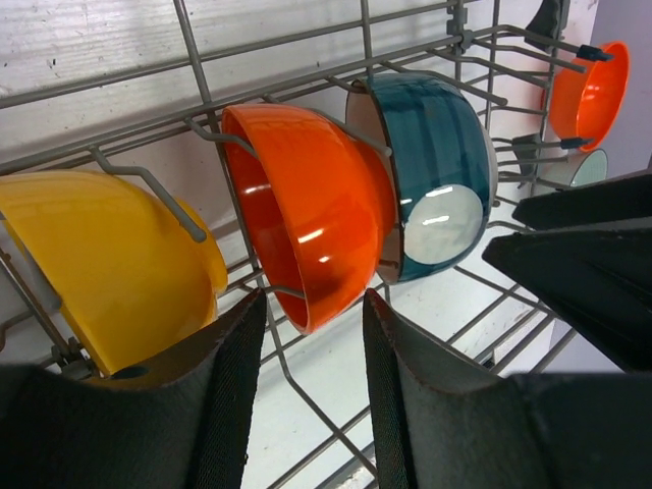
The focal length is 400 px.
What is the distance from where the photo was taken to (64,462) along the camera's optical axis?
4.3cm

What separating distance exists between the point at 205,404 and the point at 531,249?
144 millimetres

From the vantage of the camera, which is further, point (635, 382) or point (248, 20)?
point (248, 20)

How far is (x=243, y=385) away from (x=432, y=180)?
115mm

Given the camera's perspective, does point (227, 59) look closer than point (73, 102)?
No

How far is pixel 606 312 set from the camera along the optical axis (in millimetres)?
158

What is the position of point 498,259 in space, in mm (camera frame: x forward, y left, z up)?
(179, -75, -5)

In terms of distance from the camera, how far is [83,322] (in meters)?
0.12

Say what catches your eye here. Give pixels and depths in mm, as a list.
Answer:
- yellow bowl [102,260]: 125 mm
- pale bowl [588,168]: 479 mm

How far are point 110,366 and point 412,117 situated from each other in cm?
15.0

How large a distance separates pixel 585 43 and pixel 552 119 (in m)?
0.13

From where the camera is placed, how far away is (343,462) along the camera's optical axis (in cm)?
46.4

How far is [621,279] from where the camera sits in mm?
149

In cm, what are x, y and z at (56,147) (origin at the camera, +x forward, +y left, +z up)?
(19.2, 13.5, 4.9)

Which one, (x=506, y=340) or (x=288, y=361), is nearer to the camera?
(x=288, y=361)

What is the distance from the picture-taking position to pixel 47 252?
0.376ft

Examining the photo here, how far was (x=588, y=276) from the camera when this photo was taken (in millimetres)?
156

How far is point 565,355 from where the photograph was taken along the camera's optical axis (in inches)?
28.74
